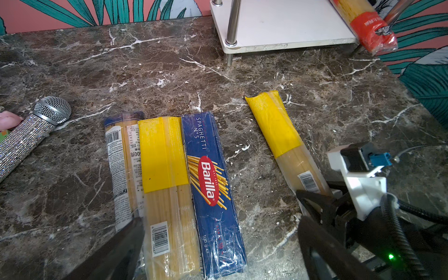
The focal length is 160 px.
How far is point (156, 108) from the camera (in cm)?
37.1
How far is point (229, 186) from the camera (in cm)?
28.4
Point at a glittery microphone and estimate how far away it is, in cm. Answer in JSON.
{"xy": [52, 112], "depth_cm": 30.0}
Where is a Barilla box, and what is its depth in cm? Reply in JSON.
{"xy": [223, 252], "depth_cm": 23.9}
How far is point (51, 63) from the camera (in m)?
0.397
